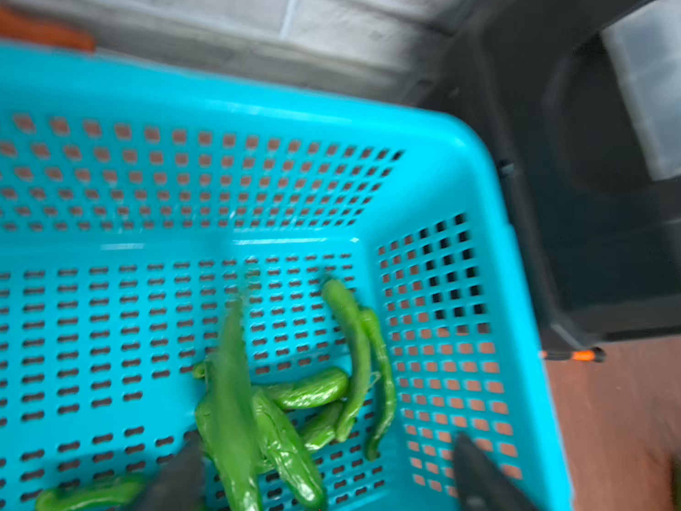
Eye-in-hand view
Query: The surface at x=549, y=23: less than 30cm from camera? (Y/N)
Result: Y.
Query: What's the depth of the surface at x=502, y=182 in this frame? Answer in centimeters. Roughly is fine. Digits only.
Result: 19
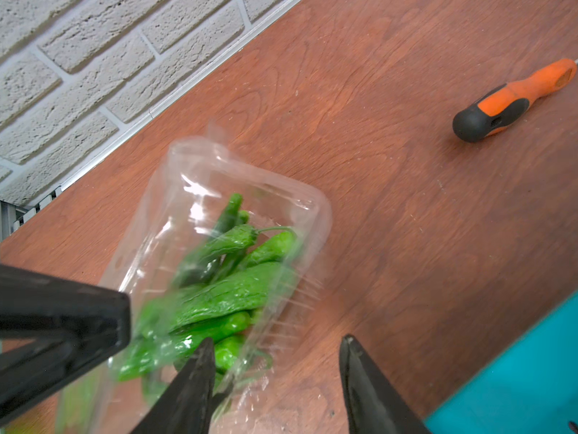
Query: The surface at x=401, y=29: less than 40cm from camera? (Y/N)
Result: Y.
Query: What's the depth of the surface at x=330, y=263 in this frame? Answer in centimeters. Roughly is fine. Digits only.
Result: 20
